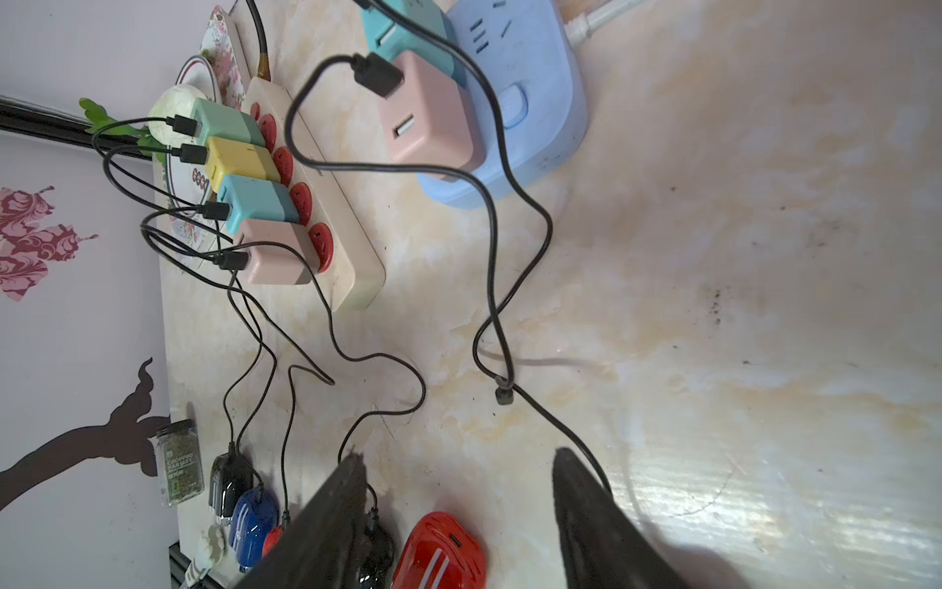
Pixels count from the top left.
If you cut the photo vertically between the blue socket block at pixel (x=260, y=199) and the pink charger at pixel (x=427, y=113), would the pink charger be on the left-hand piece?
(a) no
(b) yes
a
To slide the teal plug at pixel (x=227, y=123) to the horizontal centre of the photo, which way should it move, left or right?
(a) right
(b) left
a
If a robot that mixes up left and right were told to grab the one on the right in this view, which of the teal plug or the pink charger would it grab?
(a) the teal plug
(b) the pink charger
a
Does a band rising from the image's bottom edge touch the white power strip before it touches the teal plug?
(a) yes
(b) no
a
If you convert top-origin pixel y to y-up coordinates using y' = height - y, which has the larger y', the white power strip or the teal plug?
(a) the teal plug
(b) the white power strip
a
A stop to keep the white power strip from being shoved away by the gripper should go on which side of the white power strip, right or left, in the camera's view?
(a) right
(b) left
b
